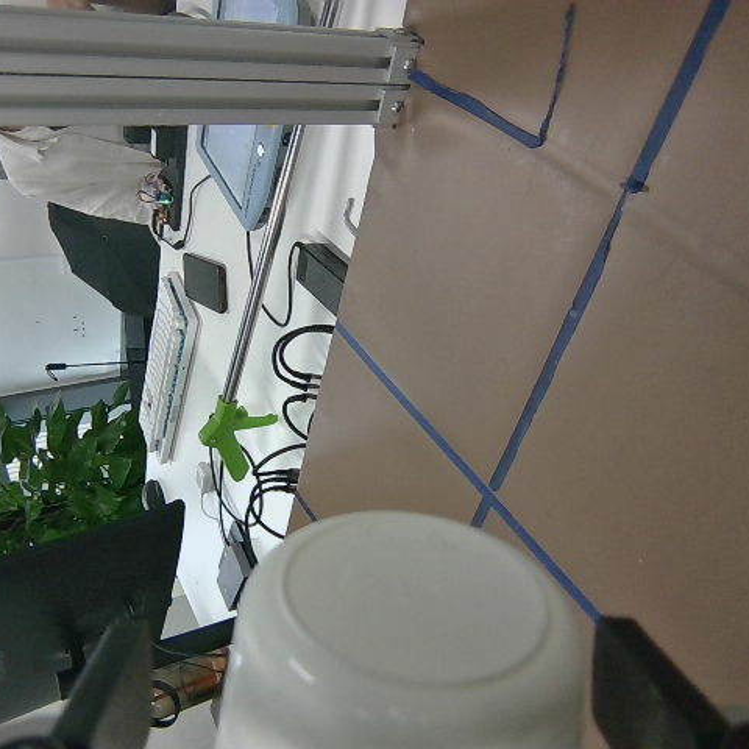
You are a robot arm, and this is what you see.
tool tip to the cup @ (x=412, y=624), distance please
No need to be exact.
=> 6 centimeters
